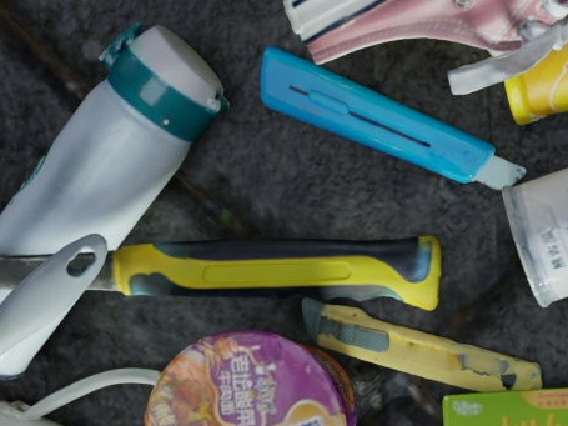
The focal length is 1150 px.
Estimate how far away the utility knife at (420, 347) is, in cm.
68.3
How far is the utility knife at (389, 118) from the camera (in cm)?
66.1
